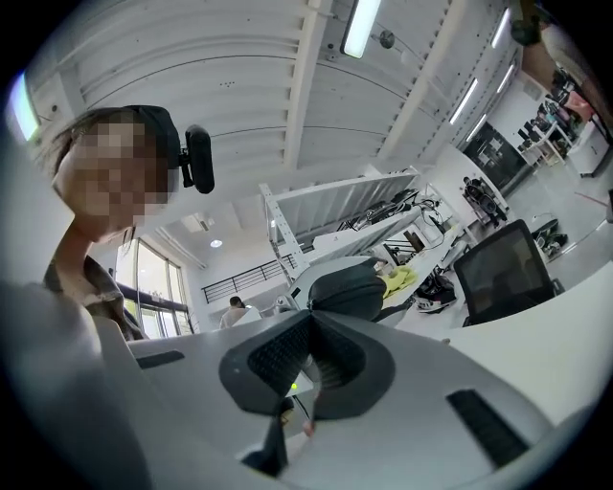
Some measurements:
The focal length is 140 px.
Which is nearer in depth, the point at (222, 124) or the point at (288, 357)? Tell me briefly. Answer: The point at (288, 357).
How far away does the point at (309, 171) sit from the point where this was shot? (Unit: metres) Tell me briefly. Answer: Somewhere near 2.37m.
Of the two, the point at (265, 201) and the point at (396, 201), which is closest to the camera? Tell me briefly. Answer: the point at (265, 201)
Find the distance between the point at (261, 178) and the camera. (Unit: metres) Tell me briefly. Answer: Approximately 2.01m.
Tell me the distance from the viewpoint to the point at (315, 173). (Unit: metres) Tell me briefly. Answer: 2.48m or so.
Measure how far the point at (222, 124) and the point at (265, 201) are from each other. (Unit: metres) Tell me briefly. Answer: Around 1.19m.
